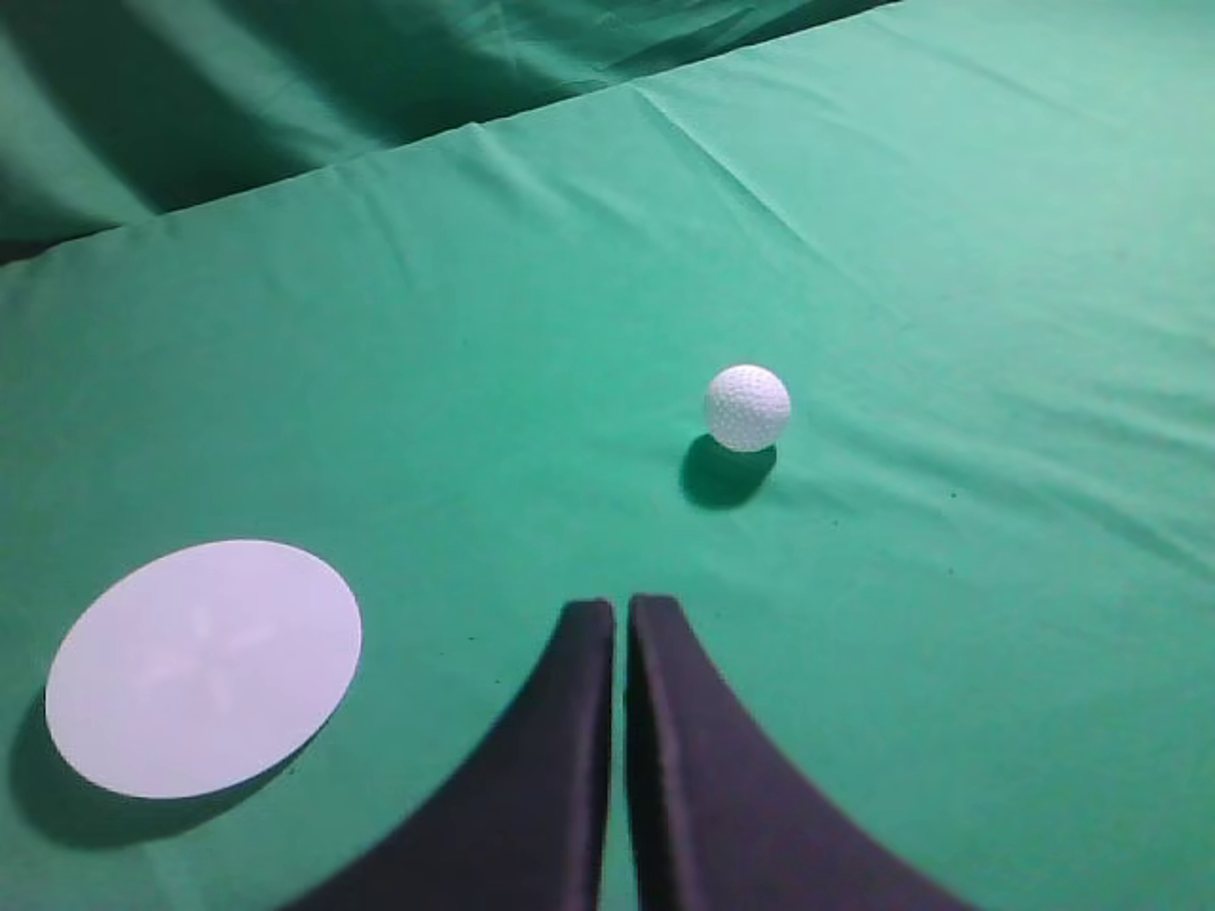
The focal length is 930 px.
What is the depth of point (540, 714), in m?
0.088
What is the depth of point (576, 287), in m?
0.558
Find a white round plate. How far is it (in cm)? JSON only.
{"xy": [204, 669], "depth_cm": 38.0}
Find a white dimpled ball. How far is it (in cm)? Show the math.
Location: (748, 407)
Endpoints: (748, 365), (748, 450)
Apparent span = 450 − 365 = 85 px
Real span ≈ 3.9 cm
Distance from the camera = focal length × real span / apparent span = 930 × 3.9 / 85 = 42.7 cm
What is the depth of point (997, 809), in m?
0.312
